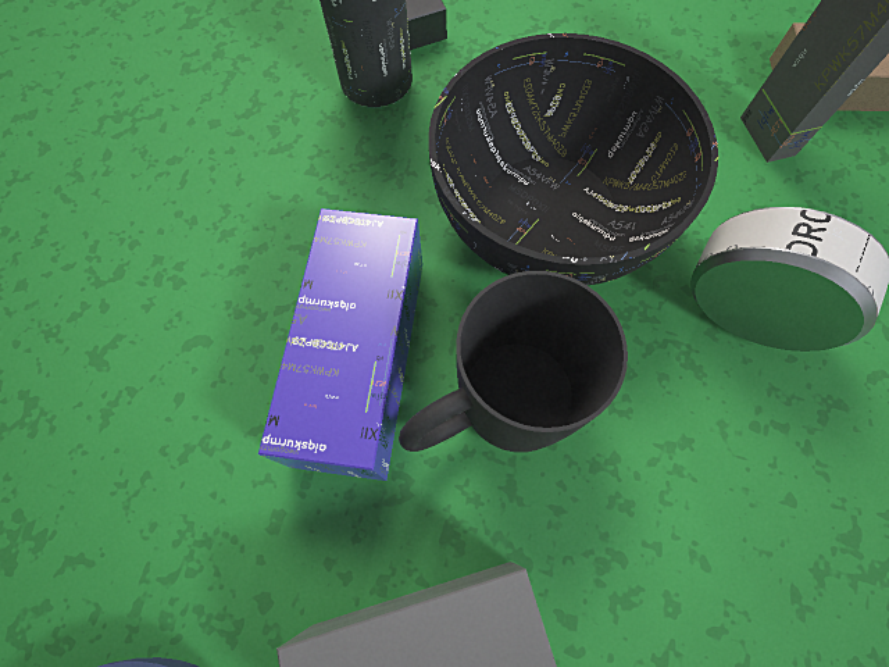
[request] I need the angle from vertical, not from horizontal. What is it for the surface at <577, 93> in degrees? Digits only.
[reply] 21
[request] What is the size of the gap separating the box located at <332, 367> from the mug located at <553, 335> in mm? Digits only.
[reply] 9
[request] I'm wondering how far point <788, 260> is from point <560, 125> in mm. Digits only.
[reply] 166
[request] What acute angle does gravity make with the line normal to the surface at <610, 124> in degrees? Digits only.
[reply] 60
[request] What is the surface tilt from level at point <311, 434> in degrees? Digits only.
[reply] 0
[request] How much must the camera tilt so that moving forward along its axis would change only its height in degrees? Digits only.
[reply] 21
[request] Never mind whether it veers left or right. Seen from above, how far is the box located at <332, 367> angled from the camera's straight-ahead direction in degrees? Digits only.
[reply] 10
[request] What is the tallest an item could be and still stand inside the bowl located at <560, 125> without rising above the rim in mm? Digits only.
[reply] 67
